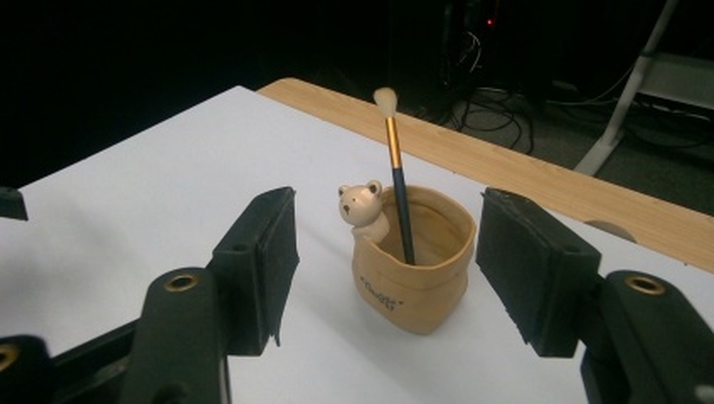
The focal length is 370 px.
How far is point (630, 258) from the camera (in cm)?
28.8
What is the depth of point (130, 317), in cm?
29.1
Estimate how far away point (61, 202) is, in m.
0.411
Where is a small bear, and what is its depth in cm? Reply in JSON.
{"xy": [361, 197], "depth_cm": 22.0}
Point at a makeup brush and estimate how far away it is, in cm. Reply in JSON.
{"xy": [384, 96], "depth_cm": 24.7}
